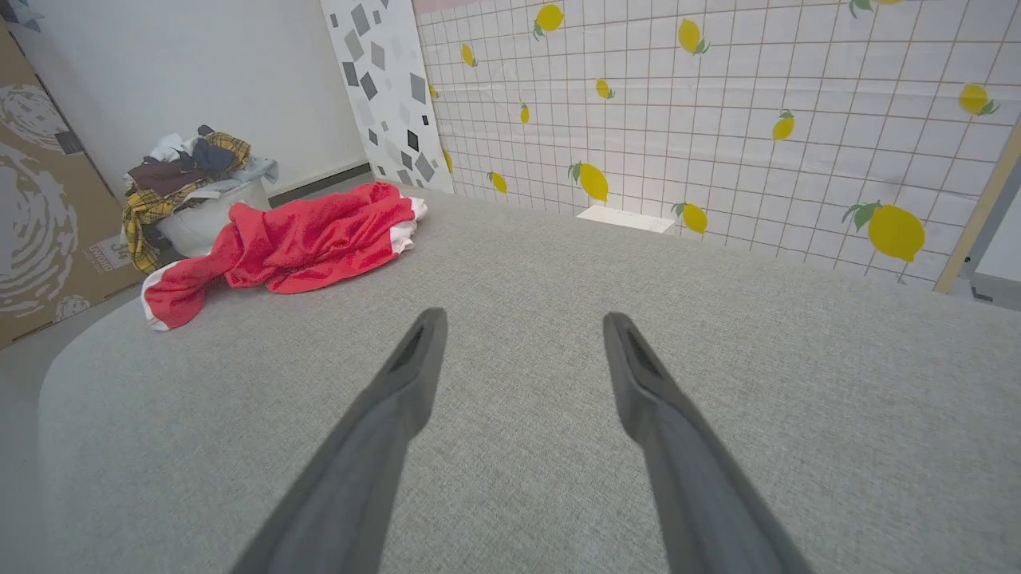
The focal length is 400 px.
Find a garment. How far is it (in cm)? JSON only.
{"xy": [295, 240], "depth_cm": 36.8}
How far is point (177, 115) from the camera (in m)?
1.375
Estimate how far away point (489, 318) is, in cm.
30.1
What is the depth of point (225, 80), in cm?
144.1
